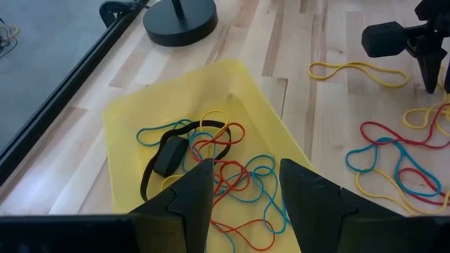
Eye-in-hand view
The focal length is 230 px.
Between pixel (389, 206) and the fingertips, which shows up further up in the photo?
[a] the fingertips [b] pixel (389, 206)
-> a
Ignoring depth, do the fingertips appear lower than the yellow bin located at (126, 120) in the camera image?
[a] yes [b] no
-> a
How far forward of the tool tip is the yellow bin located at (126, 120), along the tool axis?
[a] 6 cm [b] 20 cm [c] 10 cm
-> b
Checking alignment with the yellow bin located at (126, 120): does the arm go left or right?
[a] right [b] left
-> b
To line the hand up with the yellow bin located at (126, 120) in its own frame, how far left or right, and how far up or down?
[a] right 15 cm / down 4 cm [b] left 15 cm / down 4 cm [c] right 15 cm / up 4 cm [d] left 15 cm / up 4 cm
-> b
